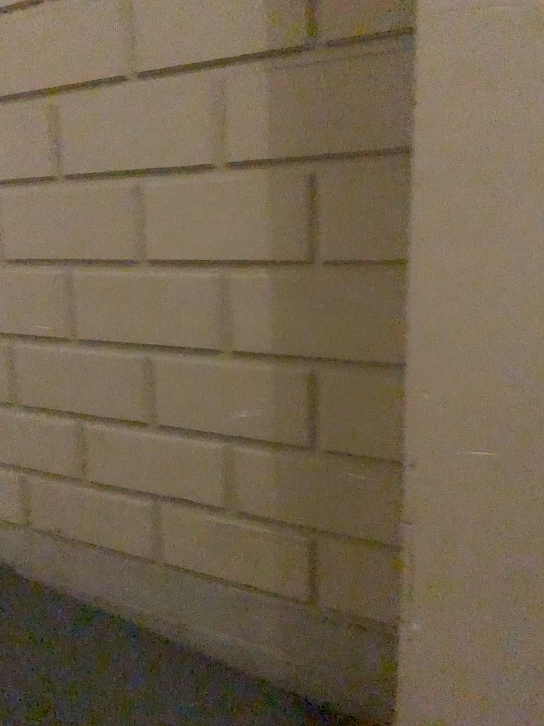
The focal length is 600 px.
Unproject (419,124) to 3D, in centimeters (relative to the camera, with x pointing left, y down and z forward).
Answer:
(-30, -47, 122)

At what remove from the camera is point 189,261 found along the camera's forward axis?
6.31 feet

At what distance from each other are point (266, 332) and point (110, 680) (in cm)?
126

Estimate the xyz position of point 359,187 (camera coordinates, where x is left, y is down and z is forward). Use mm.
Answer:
(-241, -454, 1627)

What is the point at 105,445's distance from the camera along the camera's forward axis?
2.24m

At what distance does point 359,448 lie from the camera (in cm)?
177

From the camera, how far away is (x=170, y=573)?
2.21 m

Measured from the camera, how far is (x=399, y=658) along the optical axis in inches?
58.5

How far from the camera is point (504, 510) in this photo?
4.18 ft

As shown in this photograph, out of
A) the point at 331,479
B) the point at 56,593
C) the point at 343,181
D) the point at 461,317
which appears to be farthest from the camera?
the point at 56,593

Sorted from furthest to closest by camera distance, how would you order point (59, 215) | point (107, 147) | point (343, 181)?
point (59, 215) > point (107, 147) > point (343, 181)

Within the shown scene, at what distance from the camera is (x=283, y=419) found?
1.87 metres

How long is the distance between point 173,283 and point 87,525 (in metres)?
1.06

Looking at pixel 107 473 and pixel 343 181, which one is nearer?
pixel 343 181

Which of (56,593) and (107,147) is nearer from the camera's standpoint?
(107,147)

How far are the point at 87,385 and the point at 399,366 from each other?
3.87ft

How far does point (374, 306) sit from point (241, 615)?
3.90ft

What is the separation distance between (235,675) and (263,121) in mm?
1786

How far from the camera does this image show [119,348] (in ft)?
6.98

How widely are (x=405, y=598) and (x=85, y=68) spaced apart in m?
1.86

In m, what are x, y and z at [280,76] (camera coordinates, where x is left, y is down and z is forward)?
(-0.03, -0.77, 1.67)

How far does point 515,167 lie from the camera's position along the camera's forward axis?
1143 millimetres

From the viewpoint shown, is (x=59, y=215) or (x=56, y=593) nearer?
(x=59, y=215)
